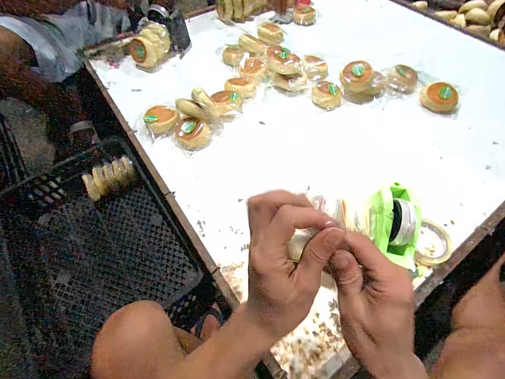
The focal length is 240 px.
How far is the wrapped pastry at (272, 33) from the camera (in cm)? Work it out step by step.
Edges: (257, 33), (284, 33)
Physical span: about 9.7 cm
Span in pixels = 284 - 257 = 27 px
Distance = focal length * physical span / span in pixels = 240 * 9.7 / 27 = 86.2 cm
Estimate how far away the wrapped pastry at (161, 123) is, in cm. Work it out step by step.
Edges: (142, 118), (179, 118)
Physical span: about 9.9 cm
Span in pixels = 179 - 142 = 37 px
Distance = focal length * physical span / span in pixels = 240 * 9.9 / 37 = 64.2 cm
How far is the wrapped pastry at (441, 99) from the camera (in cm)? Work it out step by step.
Edges: (419, 97), (458, 97)
Physical span: about 11.3 cm
Span in pixels = 458 - 419 = 39 px
Distance = focal length * physical span / span in pixels = 240 * 11.3 / 39 = 69.5 cm
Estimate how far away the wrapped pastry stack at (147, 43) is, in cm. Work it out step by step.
Edges: (166, 28), (135, 63)
Physical span: about 15.6 cm
Span in pixels = sqrt((166 - 135)^2 + (63 - 28)^2) = 47 px
Distance = focal length * physical span / span in pixels = 240 * 15.6 / 47 = 79.7 cm
